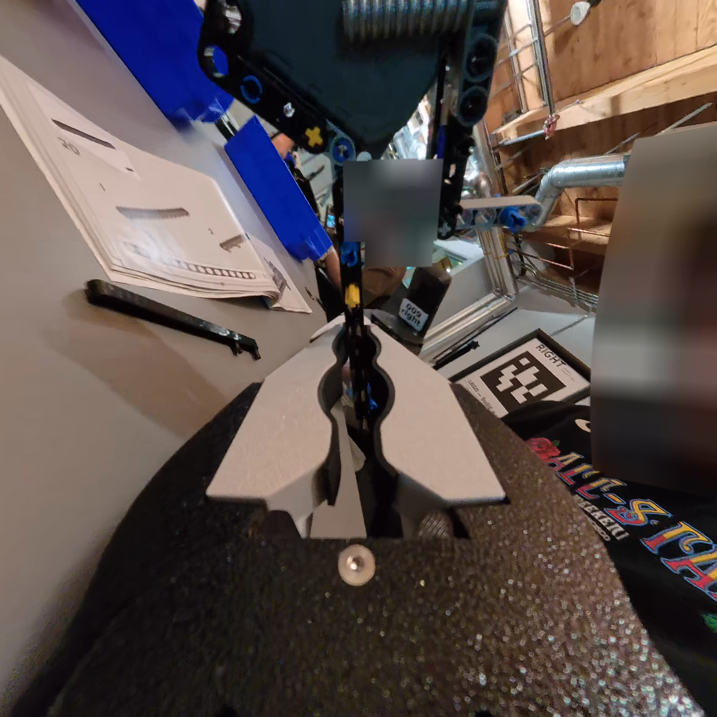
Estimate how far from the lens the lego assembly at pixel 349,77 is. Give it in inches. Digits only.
3.1
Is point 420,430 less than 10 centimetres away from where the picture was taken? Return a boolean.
True
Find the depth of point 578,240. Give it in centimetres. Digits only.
297.4
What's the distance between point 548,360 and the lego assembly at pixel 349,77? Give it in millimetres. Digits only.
900
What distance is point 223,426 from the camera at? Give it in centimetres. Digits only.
8.1
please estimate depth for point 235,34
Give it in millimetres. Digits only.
68
